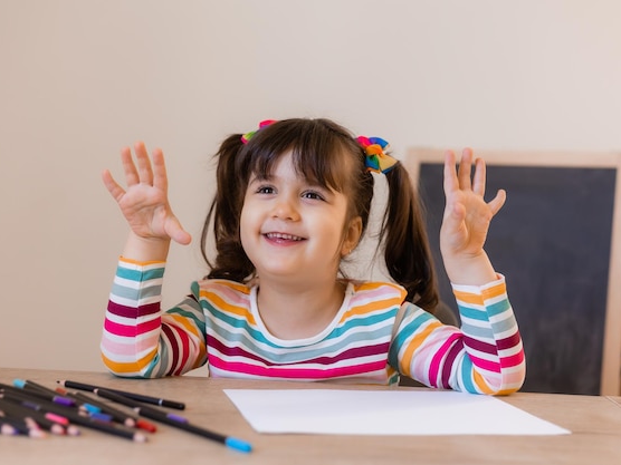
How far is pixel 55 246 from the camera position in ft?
8.19

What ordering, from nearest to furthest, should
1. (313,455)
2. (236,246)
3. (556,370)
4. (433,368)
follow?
(313,455) < (433,368) < (236,246) < (556,370)

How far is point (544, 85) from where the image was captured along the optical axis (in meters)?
2.46

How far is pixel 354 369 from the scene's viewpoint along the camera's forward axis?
124cm

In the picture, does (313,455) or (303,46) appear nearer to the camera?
(313,455)

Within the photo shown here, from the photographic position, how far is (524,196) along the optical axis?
2356 millimetres

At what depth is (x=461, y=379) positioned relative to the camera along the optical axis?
44.6 inches

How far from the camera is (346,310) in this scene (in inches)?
50.9

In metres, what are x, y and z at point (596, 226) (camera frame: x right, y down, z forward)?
(0.79, -0.02, 2.32)

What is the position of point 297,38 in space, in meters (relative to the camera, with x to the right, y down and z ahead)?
(-0.04, -0.57, 2.46)

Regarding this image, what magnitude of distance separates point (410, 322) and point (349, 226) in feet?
0.64

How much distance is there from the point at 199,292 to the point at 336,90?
1.30 meters

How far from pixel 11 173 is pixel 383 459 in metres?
2.07

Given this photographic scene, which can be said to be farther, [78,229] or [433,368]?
[78,229]

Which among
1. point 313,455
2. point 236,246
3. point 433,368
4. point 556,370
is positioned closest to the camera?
point 313,455

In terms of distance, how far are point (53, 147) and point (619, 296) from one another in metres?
1.68

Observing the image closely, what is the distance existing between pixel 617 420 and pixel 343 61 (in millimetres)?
1728

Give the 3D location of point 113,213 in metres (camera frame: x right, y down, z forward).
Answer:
(-0.59, -0.06, 2.49)

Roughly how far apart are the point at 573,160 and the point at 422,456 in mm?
1817

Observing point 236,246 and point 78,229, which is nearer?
point 236,246

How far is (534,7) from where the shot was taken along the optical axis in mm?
2446

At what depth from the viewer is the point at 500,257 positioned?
2.35m

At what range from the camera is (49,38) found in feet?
8.00
